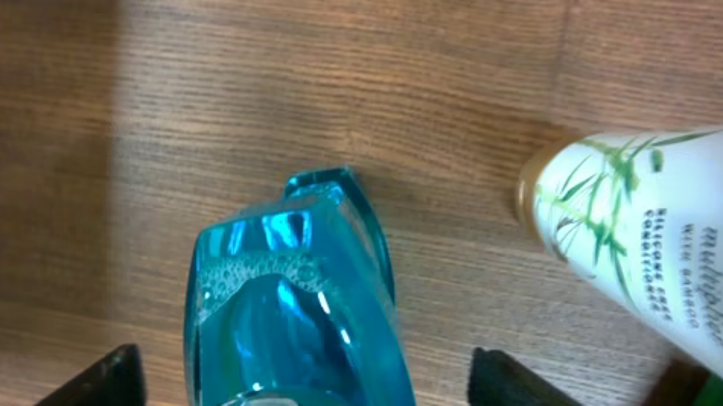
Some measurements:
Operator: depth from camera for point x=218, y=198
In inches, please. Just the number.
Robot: 8.1
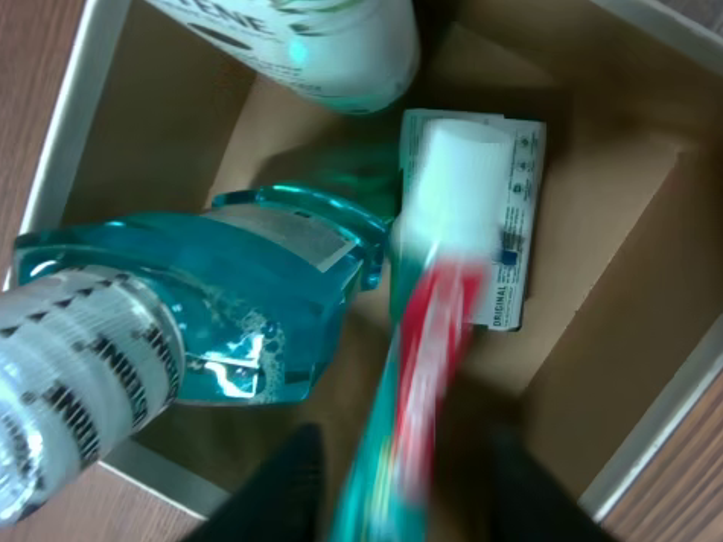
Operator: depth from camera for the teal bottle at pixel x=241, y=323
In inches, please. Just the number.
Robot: 4.2
